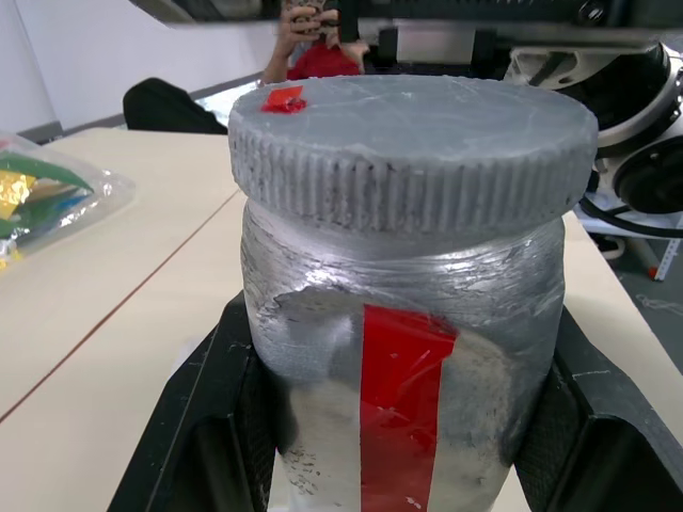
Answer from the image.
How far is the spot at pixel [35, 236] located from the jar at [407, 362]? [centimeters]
About 38.8 cm apart.
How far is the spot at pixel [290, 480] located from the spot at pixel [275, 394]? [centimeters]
About 2.2 cm apart.
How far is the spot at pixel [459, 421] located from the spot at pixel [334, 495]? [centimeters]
About 2.8 cm apart.
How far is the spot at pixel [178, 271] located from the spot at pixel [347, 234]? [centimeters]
About 32.3 cm apart.
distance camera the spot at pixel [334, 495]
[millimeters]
Close to 72 mm.
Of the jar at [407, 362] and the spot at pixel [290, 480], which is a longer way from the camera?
Looks like the spot at pixel [290, 480].
